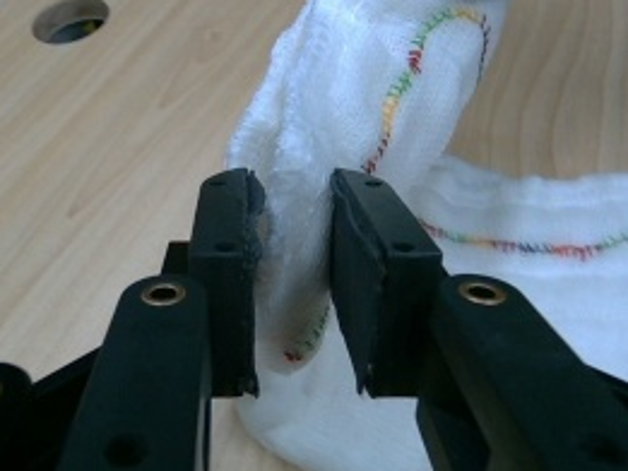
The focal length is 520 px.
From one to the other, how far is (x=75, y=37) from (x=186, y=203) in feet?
0.546

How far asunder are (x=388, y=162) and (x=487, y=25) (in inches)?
2.31

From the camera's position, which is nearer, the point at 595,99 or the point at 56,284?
the point at 56,284

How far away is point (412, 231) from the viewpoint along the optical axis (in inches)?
3.24

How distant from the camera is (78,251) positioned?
0.217m

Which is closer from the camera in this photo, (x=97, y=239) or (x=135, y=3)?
(x=97, y=239)

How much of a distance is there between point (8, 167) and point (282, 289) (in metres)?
0.213

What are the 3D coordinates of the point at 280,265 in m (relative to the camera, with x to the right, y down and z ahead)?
(-0.006, 0.005, 0.096)

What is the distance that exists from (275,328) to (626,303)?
159mm

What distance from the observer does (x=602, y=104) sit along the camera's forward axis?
26.0cm

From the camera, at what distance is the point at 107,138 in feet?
0.834

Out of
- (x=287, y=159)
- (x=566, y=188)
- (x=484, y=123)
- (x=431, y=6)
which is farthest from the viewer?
(x=484, y=123)

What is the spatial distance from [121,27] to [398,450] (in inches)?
10.94

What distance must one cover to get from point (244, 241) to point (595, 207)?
0.195 meters

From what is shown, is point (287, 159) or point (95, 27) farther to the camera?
point (95, 27)

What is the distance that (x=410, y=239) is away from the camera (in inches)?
3.15

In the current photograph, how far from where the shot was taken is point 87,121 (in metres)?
0.261

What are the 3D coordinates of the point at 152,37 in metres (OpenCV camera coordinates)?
(-0.096, -0.118, 0.299)

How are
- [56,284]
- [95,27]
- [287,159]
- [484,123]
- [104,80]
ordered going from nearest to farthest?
[287,159], [56,284], [484,123], [104,80], [95,27]

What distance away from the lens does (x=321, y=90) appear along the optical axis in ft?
0.348

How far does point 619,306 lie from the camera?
7.99 inches

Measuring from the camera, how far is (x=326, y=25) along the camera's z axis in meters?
0.113

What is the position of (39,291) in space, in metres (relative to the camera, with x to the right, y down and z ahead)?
(-0.115, 0.024, 0.207)
